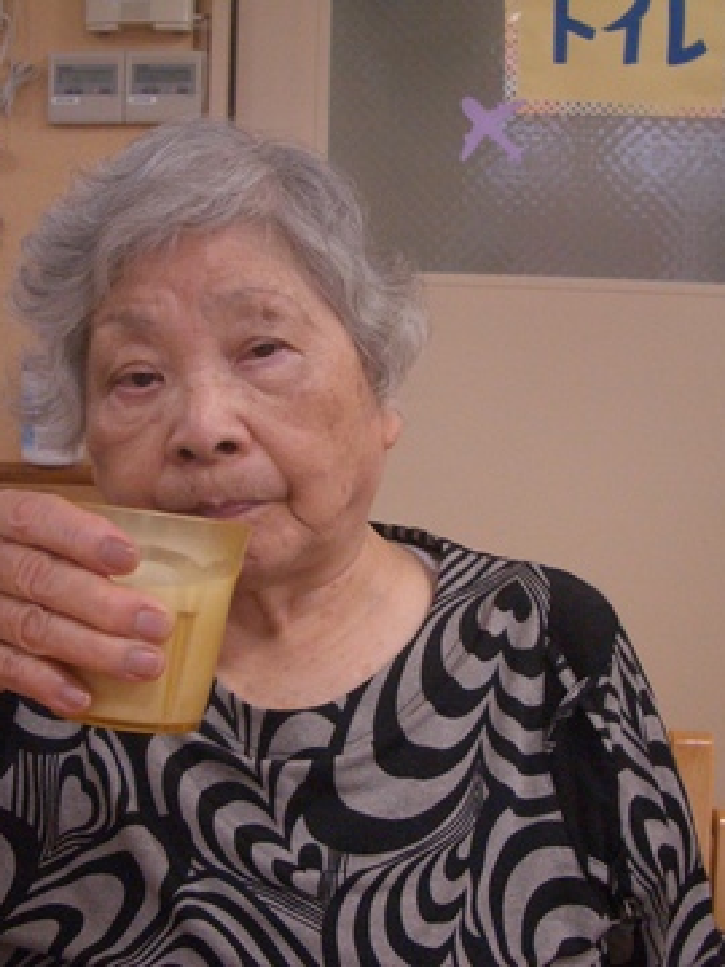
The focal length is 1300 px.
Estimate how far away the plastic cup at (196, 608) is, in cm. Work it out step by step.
Opposite edges: (172, 513), (146, 734)
Real span: about 8.6 cm
Span in pixels = sqrt((172 - 146)^2 + (734 - 513)^2) = 223 px
Depth = focal length * real span / span in pixels = 1300 * 8.6 / 223 = 50.1 cm
